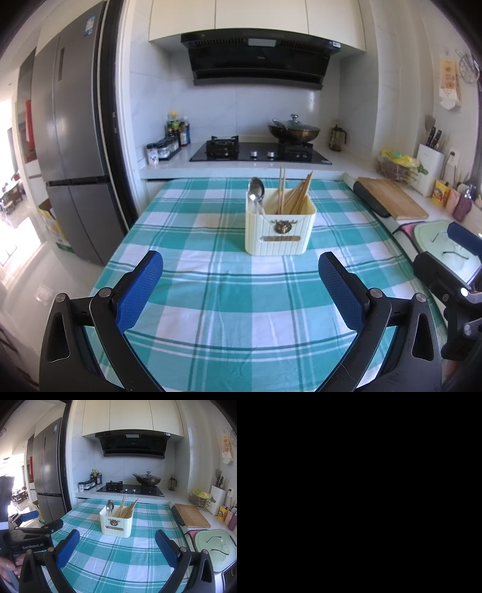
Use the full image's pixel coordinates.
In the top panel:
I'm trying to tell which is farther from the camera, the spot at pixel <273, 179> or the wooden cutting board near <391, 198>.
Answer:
The spot at pixel <273, 179>.
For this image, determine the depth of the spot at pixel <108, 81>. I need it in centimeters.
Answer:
About 54.4 centimetres.
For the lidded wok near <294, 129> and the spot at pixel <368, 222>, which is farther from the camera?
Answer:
The lidded wok near <294, 129>.
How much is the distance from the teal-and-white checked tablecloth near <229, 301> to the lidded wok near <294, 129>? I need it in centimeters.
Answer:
About 86.4 centimetres.
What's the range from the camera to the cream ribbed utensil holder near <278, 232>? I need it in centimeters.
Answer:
About 40.8 centimetres.
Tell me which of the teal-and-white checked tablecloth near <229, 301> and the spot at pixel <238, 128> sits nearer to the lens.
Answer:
The teal-and-white checked tablecloth near <229, 301>.
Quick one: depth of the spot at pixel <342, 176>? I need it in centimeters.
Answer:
About 82.6 centimetres.
